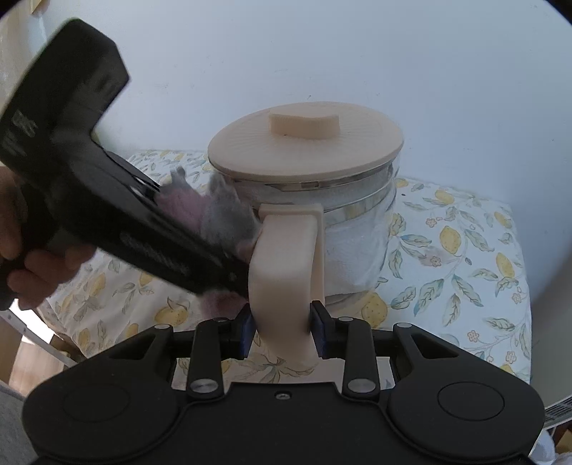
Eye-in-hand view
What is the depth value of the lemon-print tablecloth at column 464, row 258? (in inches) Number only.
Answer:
10.9
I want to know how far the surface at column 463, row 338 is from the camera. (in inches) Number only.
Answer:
8.5
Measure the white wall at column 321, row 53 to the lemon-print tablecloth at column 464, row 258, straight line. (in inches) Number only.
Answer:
14.4
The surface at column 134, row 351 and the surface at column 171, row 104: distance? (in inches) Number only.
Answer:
25.9
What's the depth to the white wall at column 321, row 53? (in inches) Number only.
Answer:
13.5
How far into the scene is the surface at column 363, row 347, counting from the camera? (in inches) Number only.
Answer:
3.0
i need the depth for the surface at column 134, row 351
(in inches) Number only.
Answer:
2.9
